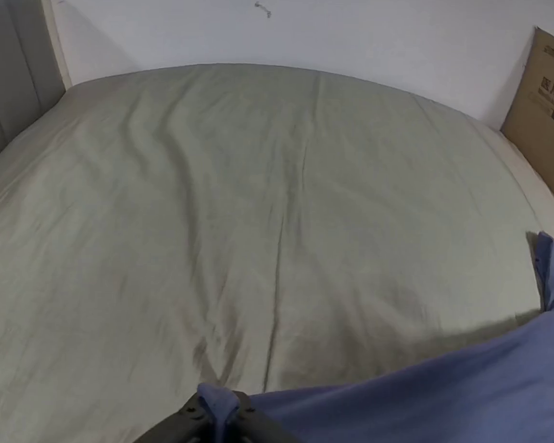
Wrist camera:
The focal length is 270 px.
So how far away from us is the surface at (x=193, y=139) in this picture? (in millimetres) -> Depth: 351 mm.
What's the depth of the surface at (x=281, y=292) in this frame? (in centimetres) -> Depth: 20.3 cm.
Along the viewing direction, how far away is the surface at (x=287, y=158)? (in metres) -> 0.337 m, roughly.
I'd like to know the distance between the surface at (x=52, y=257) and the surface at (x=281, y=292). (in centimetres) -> Roughly 21.3 cm in a straight line.
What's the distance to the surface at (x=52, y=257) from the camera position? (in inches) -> It's about 7.6 in away.
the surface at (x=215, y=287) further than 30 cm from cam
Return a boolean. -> false
